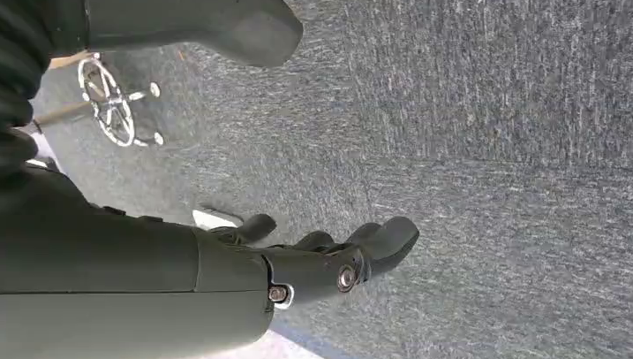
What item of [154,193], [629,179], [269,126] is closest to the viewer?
[629,179]

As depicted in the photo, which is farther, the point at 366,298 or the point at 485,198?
the point at 366,298

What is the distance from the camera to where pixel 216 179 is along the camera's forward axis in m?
1.200

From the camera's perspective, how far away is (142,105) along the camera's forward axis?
4.201ft

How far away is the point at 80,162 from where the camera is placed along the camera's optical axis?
6.533ft

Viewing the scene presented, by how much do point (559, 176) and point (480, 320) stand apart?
0.384 m

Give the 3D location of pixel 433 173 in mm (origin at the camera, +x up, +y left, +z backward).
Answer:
(10, -219, -716)

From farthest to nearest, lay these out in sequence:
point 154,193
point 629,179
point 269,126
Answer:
point 154,193
point 269,126
point 629,179

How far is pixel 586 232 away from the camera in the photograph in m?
0.595

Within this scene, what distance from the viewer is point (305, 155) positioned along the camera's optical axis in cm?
90.1

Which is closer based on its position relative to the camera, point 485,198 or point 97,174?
point 485,198

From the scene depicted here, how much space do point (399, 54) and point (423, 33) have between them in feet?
0.174

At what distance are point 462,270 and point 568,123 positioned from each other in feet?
1.186

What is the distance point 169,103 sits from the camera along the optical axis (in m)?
1.177

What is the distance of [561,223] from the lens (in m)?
0.613

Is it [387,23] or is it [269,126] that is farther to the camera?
[269,126]

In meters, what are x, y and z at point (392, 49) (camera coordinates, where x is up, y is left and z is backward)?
(0.220, -0.128, -0.653)

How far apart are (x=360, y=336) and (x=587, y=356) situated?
1.898 feet

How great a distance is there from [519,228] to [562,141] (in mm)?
175

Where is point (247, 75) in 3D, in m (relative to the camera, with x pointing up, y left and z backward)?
(0.243, 0.162, -0.900)

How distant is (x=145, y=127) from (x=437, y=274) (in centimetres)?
108.2

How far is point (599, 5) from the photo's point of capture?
1.527ft

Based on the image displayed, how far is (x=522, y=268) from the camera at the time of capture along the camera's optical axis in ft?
2.276
